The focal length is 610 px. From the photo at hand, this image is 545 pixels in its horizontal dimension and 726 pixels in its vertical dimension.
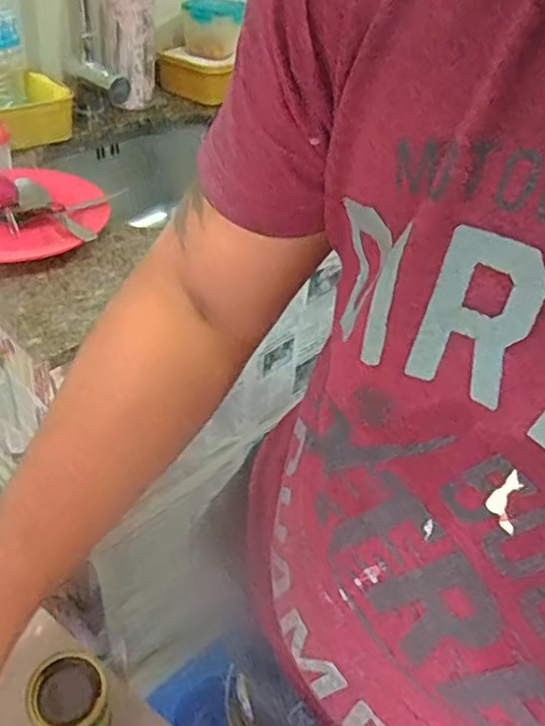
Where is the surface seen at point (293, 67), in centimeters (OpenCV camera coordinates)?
(0.8, -11.6, 23.7)

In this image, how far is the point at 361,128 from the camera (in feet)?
0.747

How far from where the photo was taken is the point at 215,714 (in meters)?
1.144

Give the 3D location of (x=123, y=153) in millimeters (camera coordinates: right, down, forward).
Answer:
(-261, -365, 1037)

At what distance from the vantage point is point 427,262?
0.222 meters

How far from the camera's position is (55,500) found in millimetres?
340

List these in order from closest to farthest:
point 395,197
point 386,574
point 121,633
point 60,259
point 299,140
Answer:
point 395,197 < point 299,140 < point 386,574 < point 60,259 < point 121,633

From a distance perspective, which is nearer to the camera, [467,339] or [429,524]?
[467,339]

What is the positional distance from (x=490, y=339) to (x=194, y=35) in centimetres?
105.6

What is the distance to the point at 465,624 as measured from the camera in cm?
26.0

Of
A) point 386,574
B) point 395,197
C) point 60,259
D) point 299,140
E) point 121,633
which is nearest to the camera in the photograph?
point 395,197

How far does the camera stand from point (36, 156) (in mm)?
912

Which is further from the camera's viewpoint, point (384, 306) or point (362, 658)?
point (362, 658)

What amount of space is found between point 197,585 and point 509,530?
0.975 m

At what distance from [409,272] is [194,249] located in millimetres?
146

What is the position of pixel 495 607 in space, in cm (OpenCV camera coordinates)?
(8.5, 9.4, 24.9)

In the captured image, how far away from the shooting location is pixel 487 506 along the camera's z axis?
250 mm

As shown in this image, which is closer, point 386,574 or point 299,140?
point 299,140

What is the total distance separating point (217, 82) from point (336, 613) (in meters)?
0.997

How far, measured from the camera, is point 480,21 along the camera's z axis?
0.186 metres

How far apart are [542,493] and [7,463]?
2.528 feet

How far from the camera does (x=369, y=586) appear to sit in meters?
0.297

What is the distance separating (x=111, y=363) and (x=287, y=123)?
0.565 ft
